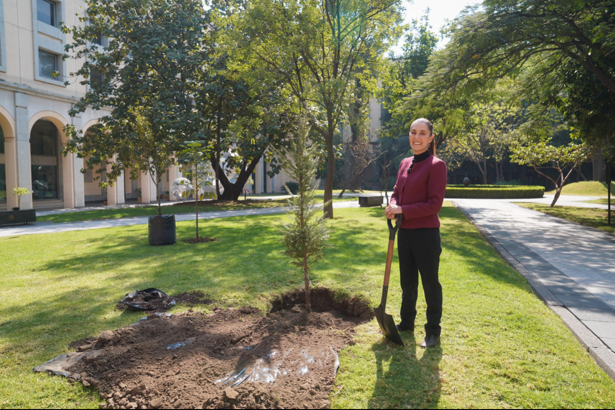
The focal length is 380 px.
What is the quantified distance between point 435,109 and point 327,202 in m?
8.09

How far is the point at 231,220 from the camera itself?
46.8ft

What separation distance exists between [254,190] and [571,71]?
3062 cm

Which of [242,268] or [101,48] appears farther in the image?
[101,48]

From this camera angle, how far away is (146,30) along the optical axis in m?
16.8

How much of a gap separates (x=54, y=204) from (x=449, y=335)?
25221 millimetres

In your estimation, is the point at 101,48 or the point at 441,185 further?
the point at 101,48

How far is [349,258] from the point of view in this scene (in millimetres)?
7266

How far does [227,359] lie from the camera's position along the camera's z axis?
321cm

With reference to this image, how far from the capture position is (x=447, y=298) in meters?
4.82

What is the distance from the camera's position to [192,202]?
2242cm

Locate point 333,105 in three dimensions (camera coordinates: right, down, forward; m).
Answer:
(0.89, -3.38, 13.02)

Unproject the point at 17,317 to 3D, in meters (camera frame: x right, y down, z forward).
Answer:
(-3.31, 1.29, 4.37)

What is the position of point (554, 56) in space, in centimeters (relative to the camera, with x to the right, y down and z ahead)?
(730, -440, 1133)

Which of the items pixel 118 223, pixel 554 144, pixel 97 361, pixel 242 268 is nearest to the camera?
pixel 97 361

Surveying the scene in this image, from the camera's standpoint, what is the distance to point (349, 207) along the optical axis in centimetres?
2053

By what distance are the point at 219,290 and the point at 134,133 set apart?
643 centimetres

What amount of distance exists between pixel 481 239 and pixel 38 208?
22.3 m

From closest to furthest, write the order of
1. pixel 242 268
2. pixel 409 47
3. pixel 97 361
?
pixel 97 361
pixel 242 268
pixel 409 47

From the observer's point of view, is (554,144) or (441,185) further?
(554,144)

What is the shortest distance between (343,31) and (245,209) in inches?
386

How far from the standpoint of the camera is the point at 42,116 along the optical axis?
63.0ft

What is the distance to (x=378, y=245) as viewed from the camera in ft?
28.7
